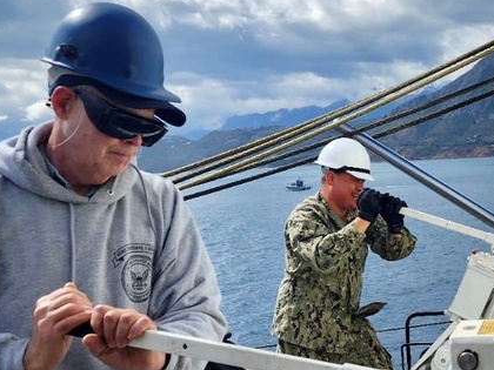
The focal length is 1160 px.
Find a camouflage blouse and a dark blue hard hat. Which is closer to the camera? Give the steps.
Camouflage blouse: pixel (329, 277), depth ≈ 416.5 cm
Dark blue hard hat: pixel (114, 58), depth ≈ 214.4 cm
Comparison: 214.4 < 416.5
Closer to the camera: dark blue hard hat
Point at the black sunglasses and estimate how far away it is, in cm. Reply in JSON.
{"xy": [119, 119], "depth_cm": 210.6}
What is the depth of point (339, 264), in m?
4.054
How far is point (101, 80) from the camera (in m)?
2.117
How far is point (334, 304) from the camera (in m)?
4.180
